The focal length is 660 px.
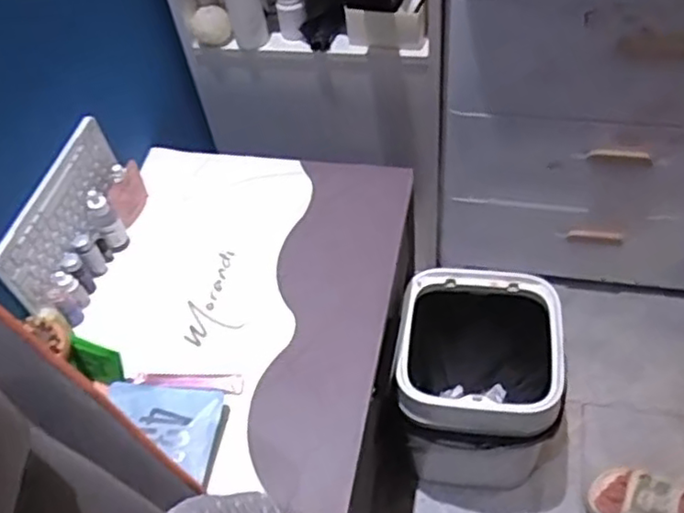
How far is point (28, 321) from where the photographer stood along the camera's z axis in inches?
28.10

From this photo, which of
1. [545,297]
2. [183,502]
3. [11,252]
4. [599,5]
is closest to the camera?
[183,502]

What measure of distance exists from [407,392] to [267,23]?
611mm

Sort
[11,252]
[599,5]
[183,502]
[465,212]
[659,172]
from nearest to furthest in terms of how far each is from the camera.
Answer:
[183,502] → [11,252] → [599,5] → [659,172] → [465,212]

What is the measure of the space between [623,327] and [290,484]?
0.800 metres

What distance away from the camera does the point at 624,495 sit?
3.301 feet

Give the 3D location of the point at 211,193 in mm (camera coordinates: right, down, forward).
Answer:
(-186, -90, 948)

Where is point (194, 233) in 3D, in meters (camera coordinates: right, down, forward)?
(-0.202, -0.031, 0.908)

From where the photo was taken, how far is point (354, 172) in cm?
95.9

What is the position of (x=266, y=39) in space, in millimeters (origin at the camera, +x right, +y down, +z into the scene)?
(-121, -348, 1074)

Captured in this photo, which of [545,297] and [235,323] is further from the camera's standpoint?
[545,297]

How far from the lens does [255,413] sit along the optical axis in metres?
0.731

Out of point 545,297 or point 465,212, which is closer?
point 545,297

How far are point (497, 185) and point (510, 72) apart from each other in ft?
0.811

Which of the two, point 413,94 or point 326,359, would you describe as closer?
point 326,359

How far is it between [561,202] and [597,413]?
0.371m

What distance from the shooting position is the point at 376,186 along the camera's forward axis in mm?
937

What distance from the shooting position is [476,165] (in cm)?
111.2

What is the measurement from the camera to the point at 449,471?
1.082 meters

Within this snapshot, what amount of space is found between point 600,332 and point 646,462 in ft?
0.807

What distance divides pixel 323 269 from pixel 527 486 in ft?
1.739

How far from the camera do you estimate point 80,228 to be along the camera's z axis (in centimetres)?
84.6

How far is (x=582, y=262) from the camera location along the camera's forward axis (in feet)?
4.005
